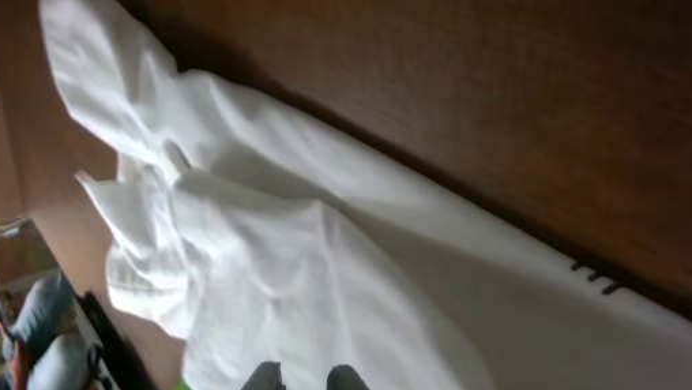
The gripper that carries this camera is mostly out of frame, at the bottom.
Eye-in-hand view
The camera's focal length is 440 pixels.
Prompt: How far from the camera would you say the white fabric near (300, 258) is? Measure in m.
Response: about 0.202 m

Prompt: what's the side-to-side gap from the fingers to the white fabric near (300, 258)
Measure in m.
Response: left: 0.002 m

